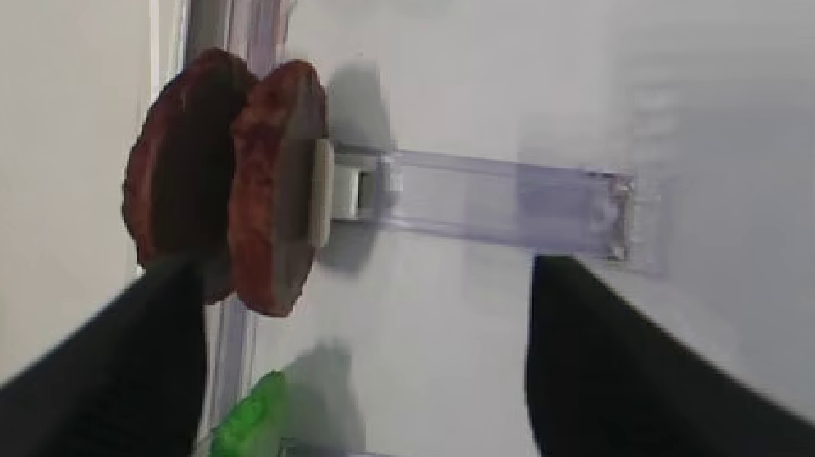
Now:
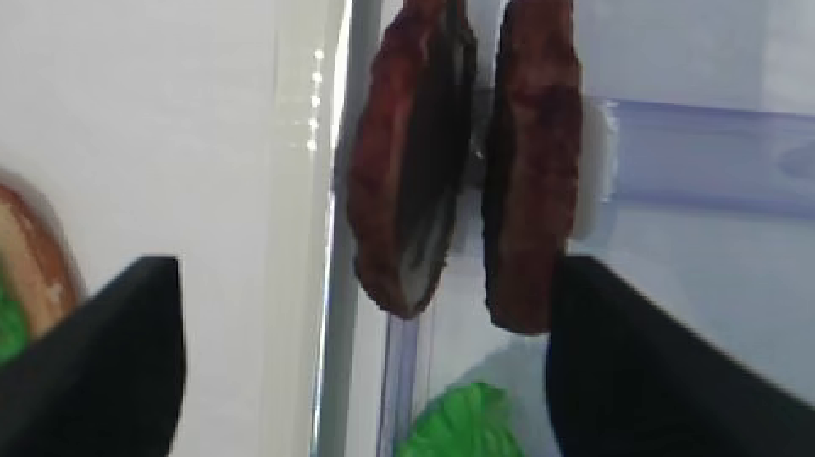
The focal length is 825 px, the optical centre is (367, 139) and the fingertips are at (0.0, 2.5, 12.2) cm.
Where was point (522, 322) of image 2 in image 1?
[256, 299]
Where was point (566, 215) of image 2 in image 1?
[264, 216]
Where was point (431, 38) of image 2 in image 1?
[192, 91]
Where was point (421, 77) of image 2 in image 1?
[176, 118]
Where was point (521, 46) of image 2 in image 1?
[252, 98]
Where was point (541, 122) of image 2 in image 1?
[247, 149]
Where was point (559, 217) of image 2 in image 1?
[260, 217]
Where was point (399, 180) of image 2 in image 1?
[150, 188]
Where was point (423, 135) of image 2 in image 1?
[187, 162]
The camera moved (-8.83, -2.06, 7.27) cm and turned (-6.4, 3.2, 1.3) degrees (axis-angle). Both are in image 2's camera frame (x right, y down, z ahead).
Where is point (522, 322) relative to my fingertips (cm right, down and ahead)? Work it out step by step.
Same point in image 1: (256, 299)
Lens distortion: small
Without the rotation = (256, 299) rotated by (6.4, -3.2, -1.3) degrees = (213, 209)
Shift in x = 213 - 522 = -309 px
Pixels from centre = 213 - 367 = -154 px
Depth = (focal length · move right - pixels from centre · move ahead) / shift = (825 · (-8.83) - (-154) · 7.27) / (-309) = (-7284.75 - (-1119.58)) / (-309) = -6165.17 / (-309) = 20.0 cm
Right of the camera = (x - centre x) · depth / focal length = (522 - 367) · 20.0 / 825 = 3.8 cm
Down from the camera = (y - centre y) · depth / focal length = (322 - 139) · 20.0 / 825 = 4.4 cm
Offset = (right, down, depth) - fingertips = (3.8, 4.4, 20.0) - (0.0, 2.5, 12.2) = (3.8, 1.9, 7.8) cm
Between the fingers? no
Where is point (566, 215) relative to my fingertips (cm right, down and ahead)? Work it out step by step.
Same point in image 1: (264, 216)
Lens distortion: small
Without the rotation = (264, 216) rotated by (6.4, -3.2, -1.3) degrees = (218, 127)
Shift in x = 218 - 566 = -348 px
Pixels from centre = 218 - 367 = -149 px
Depth = (focal length · move right - pixels from centre · move ahead) / shift = (825 · (-8.83) - (-149) · 7.27) / (-348) = (-7284.75 - (-1083.23)) / (-348) = -6201.52 / (-348) = 17.8 cm
Right of the camera = (x - centre x) · depth / focal length = (566 - 367) · 17.8 / 825 = 4.3 cm
Down from the camera = (y - centre y) · depth / focal length = (215 - 139) · 17.8 / 825 = 1.6 cm
Offset = (right, down, depth) - fingertips = (4.3, 1.6, 17.8) - (0.0, 2.5, 12.2) = (4.3, -0.9, 5.6) cm
Between the fingers? no
